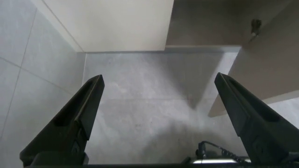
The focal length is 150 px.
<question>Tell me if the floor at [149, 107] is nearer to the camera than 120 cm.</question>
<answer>yep</answer>
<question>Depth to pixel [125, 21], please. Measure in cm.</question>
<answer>The depth is 52.3 cm.</answer>
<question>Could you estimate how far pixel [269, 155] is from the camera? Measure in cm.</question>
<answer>7.4 cm from the camera.</answer>
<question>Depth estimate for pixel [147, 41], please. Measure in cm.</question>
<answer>I'd estimate 64.4 cm.</answer>
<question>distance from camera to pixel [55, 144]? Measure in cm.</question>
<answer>Maybe 6.9 cm.</answer>
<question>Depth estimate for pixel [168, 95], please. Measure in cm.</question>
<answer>Estimated at 80.2 cm.</answer>
